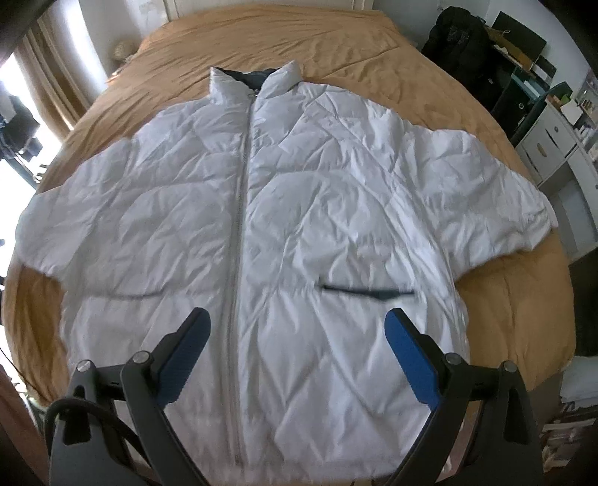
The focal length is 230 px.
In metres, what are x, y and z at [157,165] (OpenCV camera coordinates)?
(-0.232, -0.140, 0.324)

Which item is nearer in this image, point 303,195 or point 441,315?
point 441,315

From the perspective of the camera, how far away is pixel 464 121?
406mm

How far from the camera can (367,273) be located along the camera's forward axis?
0.826 ft

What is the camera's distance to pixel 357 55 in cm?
53.3

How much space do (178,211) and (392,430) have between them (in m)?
0.374

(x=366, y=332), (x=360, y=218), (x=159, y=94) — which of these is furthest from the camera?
(x=159, y=94)

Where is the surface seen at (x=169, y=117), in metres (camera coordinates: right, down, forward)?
(-0.252, -0.264, 0.364)

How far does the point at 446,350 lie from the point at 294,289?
178 millimetres

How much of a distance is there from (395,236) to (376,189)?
0.074 m

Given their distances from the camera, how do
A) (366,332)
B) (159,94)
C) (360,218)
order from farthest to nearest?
(159,94) → (360,218) → (366,332)

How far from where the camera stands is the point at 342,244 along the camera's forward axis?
10.57 inches

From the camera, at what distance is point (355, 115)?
35.0 cm

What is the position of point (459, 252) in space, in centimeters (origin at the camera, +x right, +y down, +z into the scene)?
(21.4, 0.4, 24.7)

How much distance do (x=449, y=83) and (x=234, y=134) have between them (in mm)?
729

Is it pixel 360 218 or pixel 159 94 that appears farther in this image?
pixel 159 94

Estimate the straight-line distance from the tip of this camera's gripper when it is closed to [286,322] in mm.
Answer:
98

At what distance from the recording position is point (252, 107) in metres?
0.384

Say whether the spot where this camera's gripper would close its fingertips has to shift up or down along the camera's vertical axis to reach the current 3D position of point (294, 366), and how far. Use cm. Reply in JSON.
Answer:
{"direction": "down", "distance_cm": 7.5}

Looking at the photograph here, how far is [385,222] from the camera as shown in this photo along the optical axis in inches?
11.00

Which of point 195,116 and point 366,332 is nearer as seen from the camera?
point 366,332

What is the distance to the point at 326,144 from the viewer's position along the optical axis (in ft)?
1.106

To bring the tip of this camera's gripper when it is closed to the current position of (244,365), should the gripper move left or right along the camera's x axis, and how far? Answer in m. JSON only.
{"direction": "left", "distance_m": 0.049}

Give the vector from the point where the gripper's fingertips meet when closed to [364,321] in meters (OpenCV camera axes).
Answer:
(0.067, 0.033, 0.080)

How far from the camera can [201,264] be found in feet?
0.856

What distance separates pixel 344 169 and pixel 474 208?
0.229m

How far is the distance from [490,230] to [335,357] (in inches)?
11.05
